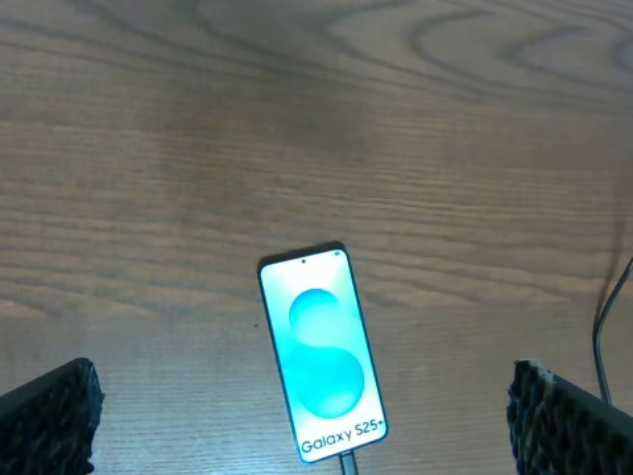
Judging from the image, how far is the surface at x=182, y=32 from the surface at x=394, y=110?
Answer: Roughly 19.1 centimeters in a straight line.
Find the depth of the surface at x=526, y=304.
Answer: It's about 39.6 centimeters away.
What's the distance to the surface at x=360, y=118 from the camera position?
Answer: Depth: 37.7 centimeters.
